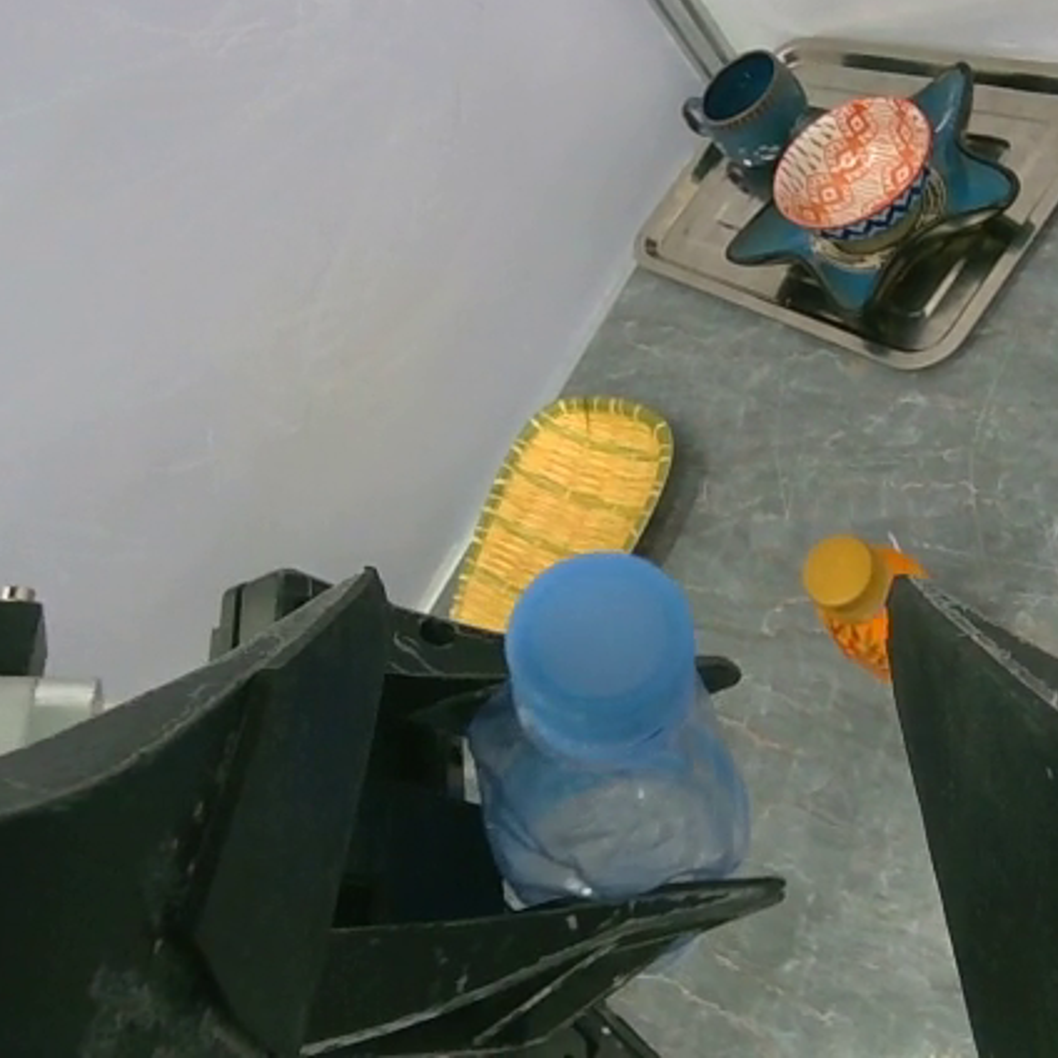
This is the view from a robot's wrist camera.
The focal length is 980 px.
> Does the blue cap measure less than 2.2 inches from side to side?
yep
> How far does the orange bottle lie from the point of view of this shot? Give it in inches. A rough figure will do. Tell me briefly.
The camera is separated from the orange bottle by 19 inches.
